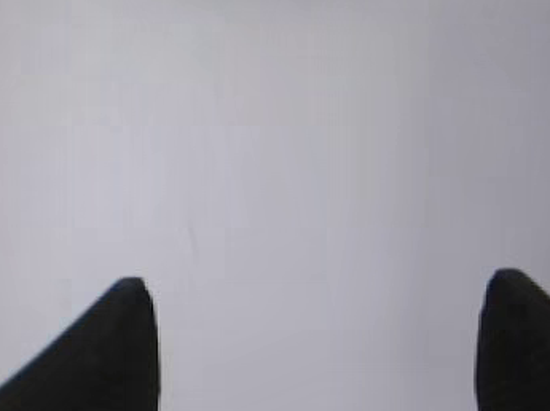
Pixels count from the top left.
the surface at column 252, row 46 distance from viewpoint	332 millimetres.
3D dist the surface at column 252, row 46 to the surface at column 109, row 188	88 millimetres.
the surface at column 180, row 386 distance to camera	362 millimetres.
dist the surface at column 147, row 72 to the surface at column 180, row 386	141 millimetres.
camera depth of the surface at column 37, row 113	342 millimetres.
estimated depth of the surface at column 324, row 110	336 millimetres.
